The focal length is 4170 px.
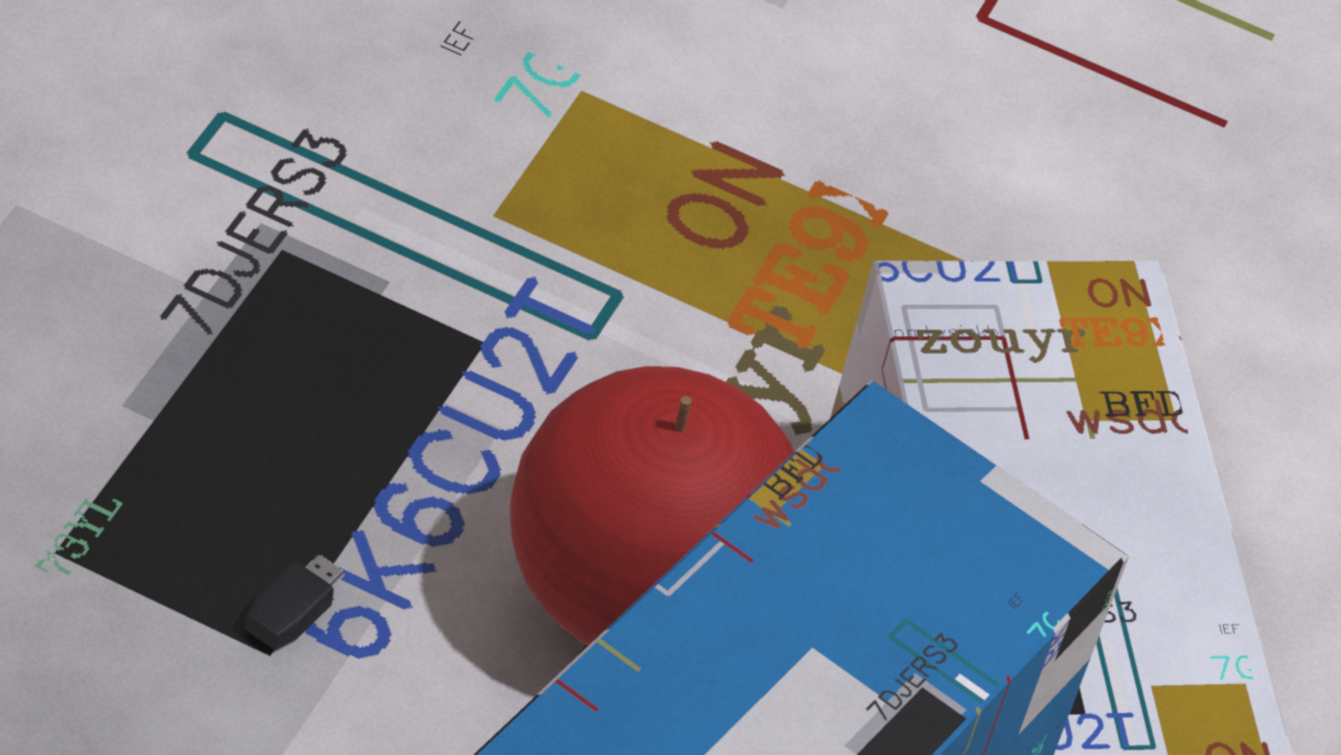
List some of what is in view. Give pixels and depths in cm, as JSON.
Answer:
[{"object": "plug", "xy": [293, 602], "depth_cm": 98.8}]

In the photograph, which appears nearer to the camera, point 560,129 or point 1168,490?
point 1168,490

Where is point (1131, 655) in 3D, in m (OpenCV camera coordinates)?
(0.103, 0.062, 0.928)

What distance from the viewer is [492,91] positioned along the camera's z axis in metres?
1.11

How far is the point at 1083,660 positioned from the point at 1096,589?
0.03 metres

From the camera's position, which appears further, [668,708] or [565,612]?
[565,612]

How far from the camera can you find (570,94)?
3.670 ft

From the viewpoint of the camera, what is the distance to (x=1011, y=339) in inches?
38.69

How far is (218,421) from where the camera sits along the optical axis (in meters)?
1.03

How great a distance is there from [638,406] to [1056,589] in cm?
22.0

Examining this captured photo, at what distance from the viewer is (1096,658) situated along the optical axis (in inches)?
36.45

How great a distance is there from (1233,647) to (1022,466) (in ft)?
0.21

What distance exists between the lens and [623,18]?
1.14m

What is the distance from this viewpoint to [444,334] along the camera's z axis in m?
1.06

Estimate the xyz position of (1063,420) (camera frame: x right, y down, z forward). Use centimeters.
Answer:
(9.1, 1.0, 96.9)

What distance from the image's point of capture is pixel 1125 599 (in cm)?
93.8

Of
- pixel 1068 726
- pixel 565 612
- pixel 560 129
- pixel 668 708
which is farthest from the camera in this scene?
pixel 560 129

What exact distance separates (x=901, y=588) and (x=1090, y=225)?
37.1cm
